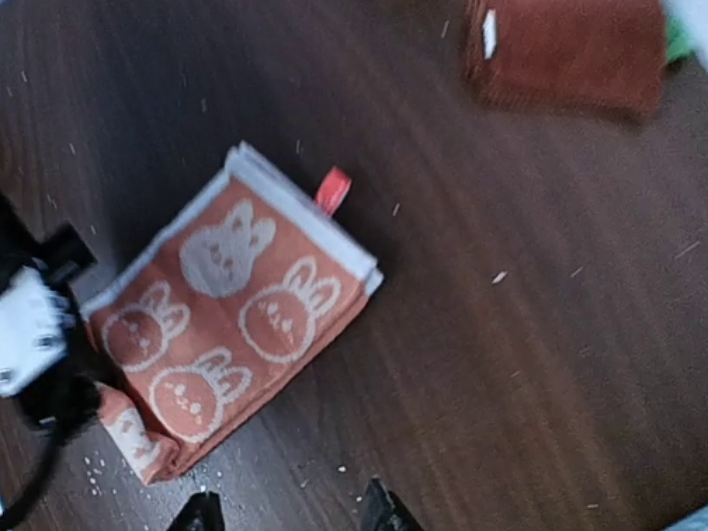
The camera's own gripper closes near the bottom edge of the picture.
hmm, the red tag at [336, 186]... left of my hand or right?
Right
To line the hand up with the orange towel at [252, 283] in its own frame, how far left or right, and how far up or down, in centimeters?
Left 2.3 cm and down 4.5 cm
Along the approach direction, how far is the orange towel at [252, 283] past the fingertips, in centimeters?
20.3 cm
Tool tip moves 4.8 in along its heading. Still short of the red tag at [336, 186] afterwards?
Yes
